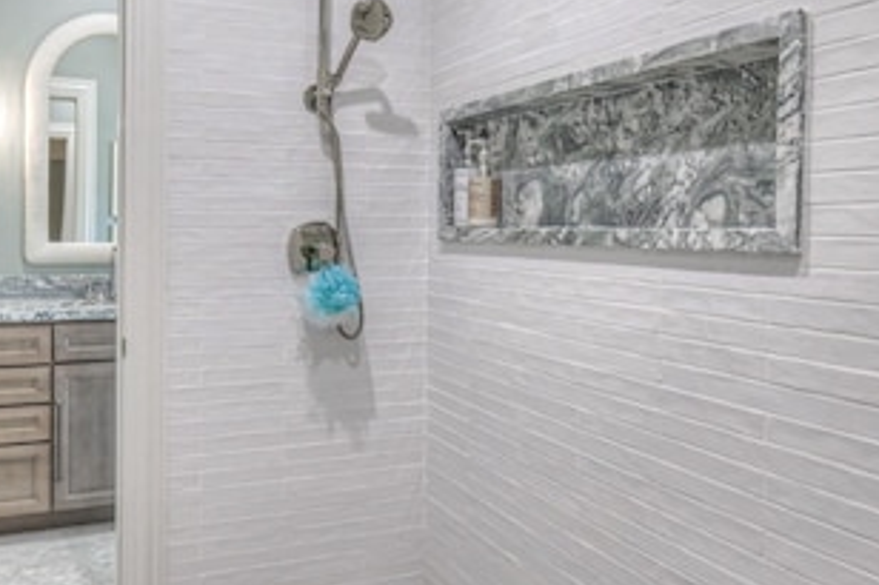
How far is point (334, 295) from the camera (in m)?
2.100
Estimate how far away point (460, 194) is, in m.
2.146
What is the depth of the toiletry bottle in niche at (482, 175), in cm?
205.1
